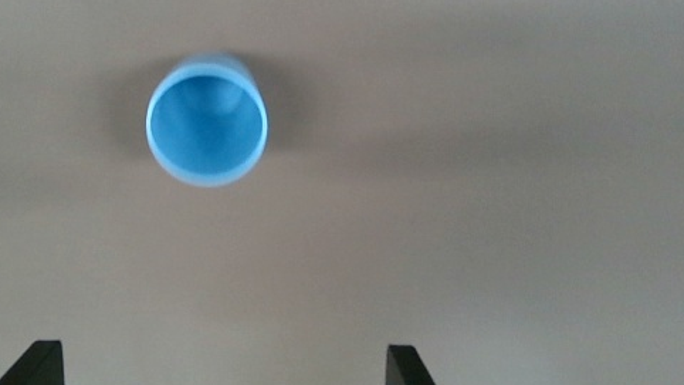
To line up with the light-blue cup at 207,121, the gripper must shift left.
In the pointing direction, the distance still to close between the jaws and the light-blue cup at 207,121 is 295 mm.
